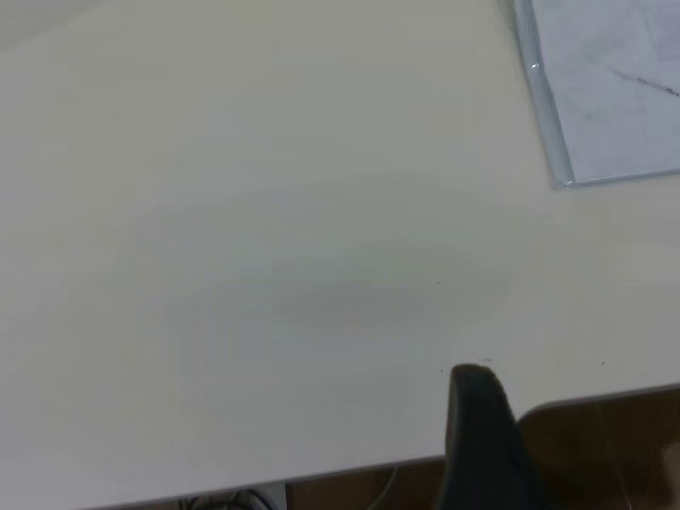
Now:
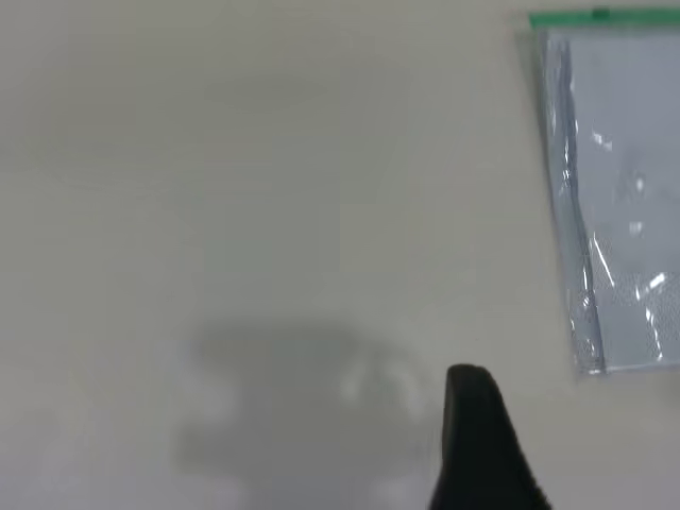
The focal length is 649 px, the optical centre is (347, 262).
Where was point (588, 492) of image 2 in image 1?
[569, 266]
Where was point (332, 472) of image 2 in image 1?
[363, 257]
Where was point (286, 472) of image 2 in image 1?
[328, 258]
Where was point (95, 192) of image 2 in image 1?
[193, 91]
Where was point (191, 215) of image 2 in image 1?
[259, 100]
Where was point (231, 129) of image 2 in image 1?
[287, 49]
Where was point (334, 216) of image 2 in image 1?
[361, 96]
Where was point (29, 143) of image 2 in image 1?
[150, 65]
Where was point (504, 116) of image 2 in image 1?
[485, 27]
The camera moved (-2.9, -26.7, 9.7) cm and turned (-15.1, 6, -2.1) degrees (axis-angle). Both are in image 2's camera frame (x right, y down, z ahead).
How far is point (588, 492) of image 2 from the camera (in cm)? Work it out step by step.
Same point in image 1: (569, 266)
Lens distortion: small
Without the rotation = (569, 266) rotated by (15.1, -6, 2.1) degrees = (504, 101)
Shift in y = 101 - 492 = -391 px
Pixels from centre = 101 - 262 = -161 px
Depth = (focal length * move down - pixels from centre * move ahead) / shift = (649 * (-26.7) - (-161) * 9.7) / (-391) = (-17328.3 - (-1561.7)) / (-391) = -15766.6 / (-391) = 40.3 cm
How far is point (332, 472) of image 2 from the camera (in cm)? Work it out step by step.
Same point in image 1: (363, 257)
Lens distortion: small
Without the rotation = (363, 257) rotated by (15.1, -6, 2.1) degrees = (297, 80)
Shift in y = 80 - 472 = -392 px
Pixels from centre = 80 - 262 = -182 px
Depth = (focal length * move down - pixels from centre * move ahead) / shift = (649 * (-26.7) - (-182) * 9.7) / (-392) = (-17328.3 - (-1765.4)) / (-392) = -15562.9 / (-392) = 39.7 cm
